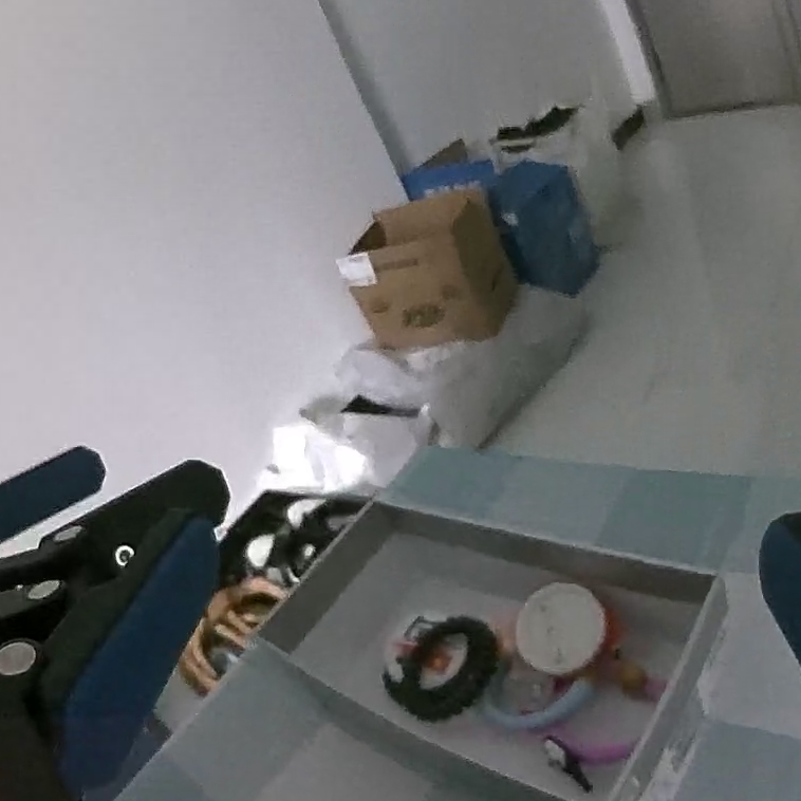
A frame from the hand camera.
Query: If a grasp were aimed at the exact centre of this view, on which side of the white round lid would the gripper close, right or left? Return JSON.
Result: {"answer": "left"}
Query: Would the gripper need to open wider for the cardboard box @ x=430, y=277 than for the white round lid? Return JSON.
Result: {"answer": "yes"}
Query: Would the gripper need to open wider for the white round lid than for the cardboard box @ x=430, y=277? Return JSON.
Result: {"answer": "no"}
